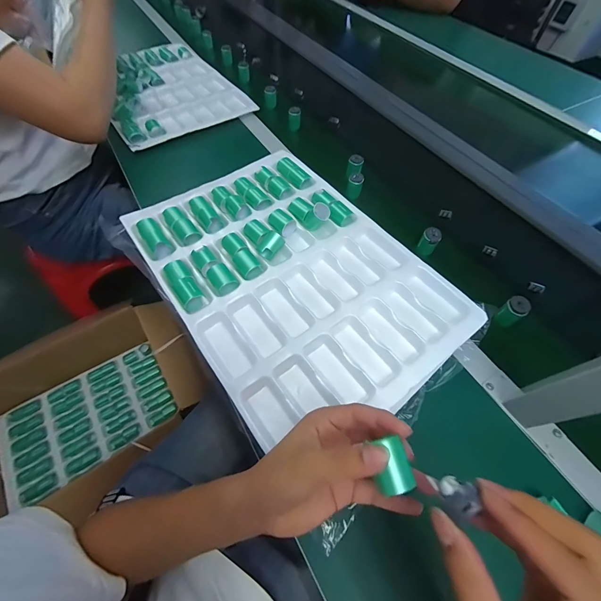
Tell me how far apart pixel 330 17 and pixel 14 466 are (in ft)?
6.926

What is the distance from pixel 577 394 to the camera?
297 millimetres

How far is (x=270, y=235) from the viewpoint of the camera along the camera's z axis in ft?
1.410

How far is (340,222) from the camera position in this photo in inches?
18.43

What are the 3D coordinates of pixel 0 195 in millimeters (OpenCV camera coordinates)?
(-621, -217, 612)

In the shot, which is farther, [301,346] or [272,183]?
[272,183]

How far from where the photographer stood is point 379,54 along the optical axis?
4.949 ft

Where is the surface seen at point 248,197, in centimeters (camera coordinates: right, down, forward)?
(-8.5, -17.0, 48.7)

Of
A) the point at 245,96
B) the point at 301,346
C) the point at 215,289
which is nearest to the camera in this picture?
the point at 301,346

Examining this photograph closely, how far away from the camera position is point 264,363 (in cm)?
35.0

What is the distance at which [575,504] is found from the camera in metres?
0.335

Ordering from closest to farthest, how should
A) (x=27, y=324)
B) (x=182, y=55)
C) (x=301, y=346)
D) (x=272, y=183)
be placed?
(x=301, y=346) < (x=272, y=183) < (x=182, y=55) < (x=27, y=324)

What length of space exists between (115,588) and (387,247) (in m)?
0.494

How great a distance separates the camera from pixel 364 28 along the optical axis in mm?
1430

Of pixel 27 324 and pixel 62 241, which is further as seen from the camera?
pixel 27 324

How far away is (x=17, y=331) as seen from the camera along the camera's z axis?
1.374 meters

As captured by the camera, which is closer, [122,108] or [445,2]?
[122,108]

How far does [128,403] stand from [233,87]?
913 millimetres

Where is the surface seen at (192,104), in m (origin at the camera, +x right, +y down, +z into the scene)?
(-0.265, -0.479, 0.725)

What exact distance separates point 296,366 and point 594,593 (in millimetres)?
270

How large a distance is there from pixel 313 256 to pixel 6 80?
0.550m

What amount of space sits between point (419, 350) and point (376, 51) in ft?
5.790

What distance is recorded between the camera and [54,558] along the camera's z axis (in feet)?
0.882
